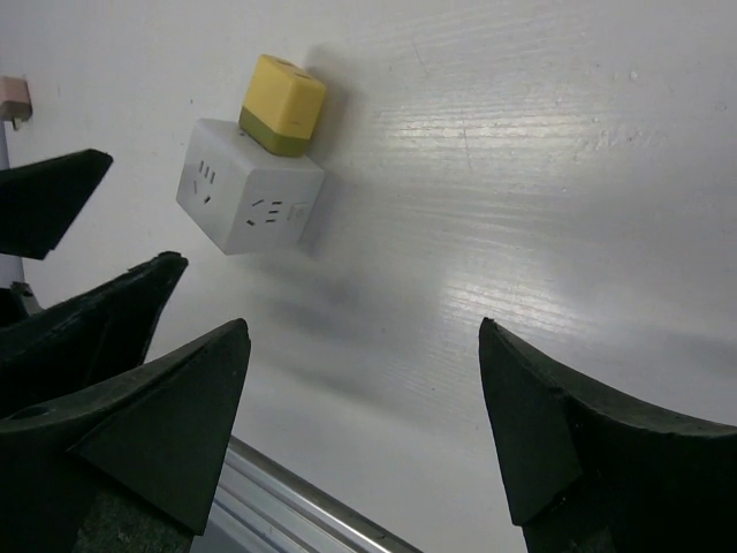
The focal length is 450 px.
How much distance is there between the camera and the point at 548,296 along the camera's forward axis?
0.689 feet

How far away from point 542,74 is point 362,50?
106 millimetres

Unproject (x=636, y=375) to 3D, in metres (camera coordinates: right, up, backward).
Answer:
(0.111, -0.043, -0.192)

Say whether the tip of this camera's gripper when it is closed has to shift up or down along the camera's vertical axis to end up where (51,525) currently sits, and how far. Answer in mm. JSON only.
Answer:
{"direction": "down", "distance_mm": 18}

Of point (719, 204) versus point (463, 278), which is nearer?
point (719, 204)

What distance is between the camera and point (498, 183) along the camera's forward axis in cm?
21.7

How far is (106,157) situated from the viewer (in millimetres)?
251

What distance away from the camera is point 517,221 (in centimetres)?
21.4

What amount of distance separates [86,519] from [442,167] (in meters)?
0.205

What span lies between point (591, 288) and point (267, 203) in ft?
0.582

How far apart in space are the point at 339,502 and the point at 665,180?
0.949 feet

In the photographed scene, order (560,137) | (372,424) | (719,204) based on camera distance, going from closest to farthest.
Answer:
1. (719,204)
2. (560,137)
3. (372,424)

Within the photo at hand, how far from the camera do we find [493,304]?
228mm

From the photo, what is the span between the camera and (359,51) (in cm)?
25.5

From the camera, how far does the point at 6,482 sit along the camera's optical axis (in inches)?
2.15

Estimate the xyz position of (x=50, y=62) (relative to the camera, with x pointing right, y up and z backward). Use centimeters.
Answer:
(-38.3, 24.7, -52.2)

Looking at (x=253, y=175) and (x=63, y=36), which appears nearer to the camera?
(x=253, y=175)

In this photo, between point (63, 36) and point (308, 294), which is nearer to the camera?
point (308, 294)

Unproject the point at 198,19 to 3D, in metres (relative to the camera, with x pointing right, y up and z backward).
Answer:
(-0.136, 0.194, -0.340)

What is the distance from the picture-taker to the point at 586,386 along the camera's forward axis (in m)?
0.089

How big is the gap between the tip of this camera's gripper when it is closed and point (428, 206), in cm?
11.3

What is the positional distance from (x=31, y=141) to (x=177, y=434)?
68.8 centimetres

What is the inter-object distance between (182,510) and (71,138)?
1.839ft

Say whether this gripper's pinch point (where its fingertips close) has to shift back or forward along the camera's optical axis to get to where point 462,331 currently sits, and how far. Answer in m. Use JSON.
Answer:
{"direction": "forward", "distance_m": 0.091}

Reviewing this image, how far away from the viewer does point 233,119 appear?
13.05 inches

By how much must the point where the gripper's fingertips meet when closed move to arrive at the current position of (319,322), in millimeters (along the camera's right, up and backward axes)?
(-34, -14, -158)

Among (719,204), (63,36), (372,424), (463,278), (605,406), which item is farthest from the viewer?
(63,36)
